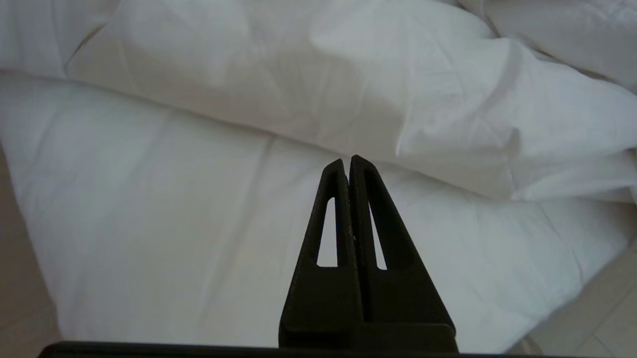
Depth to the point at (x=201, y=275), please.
0.244 m.

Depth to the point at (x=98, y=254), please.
0.251 m.

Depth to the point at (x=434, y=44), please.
0.231 m.

